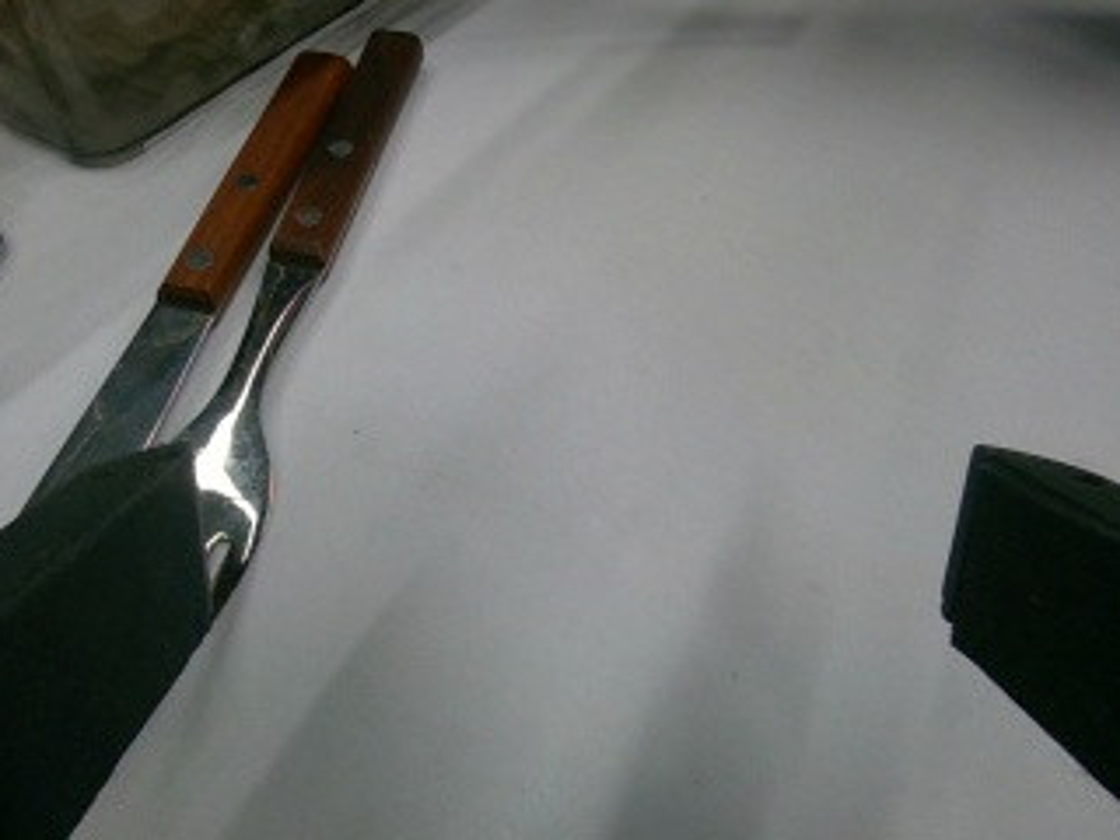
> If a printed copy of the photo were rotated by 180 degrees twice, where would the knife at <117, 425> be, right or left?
left
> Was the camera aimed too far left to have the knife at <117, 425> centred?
no
